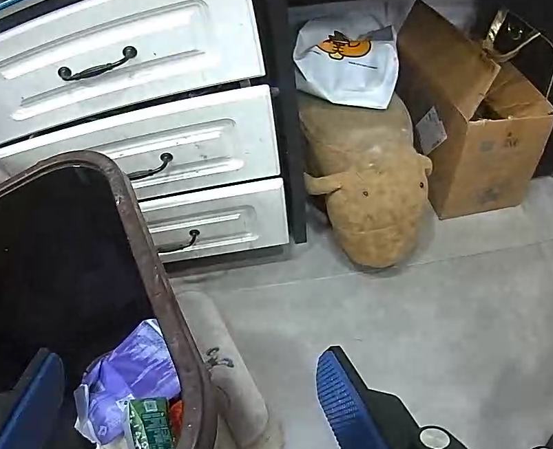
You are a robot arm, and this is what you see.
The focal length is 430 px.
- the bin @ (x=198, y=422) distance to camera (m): 0.18
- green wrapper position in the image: (x=150, y=432)
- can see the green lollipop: No
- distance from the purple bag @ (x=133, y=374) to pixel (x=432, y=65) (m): 0.77
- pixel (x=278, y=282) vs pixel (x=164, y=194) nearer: pixel (x=164, y=194)
